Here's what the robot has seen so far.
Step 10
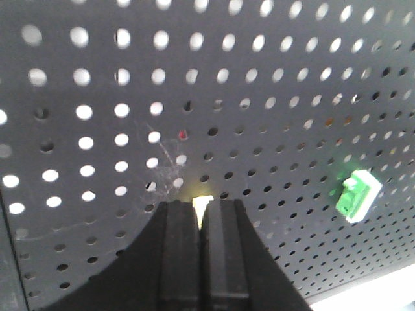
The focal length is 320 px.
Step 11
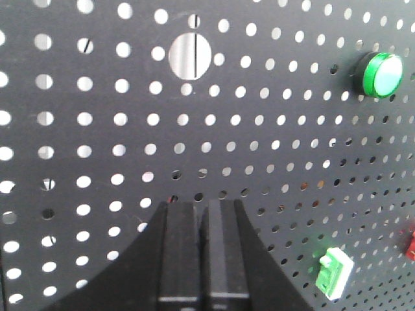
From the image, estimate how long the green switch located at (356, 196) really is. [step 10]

around 3.9 cm

